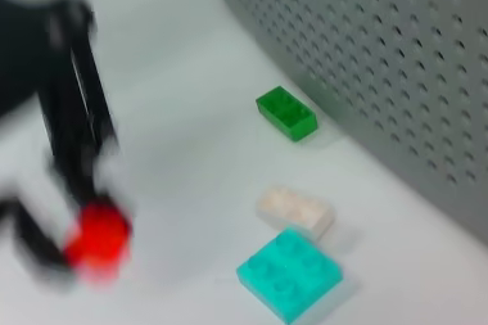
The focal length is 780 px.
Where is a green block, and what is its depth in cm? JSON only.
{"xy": [287, 113], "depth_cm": 38.7}
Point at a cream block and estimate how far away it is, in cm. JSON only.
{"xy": [296, 211], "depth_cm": 34.9}
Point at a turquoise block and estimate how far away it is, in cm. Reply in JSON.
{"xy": [289, 271], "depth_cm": 32.3}
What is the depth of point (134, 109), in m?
0.451
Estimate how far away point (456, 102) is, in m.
0.260
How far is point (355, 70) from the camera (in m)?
0.320
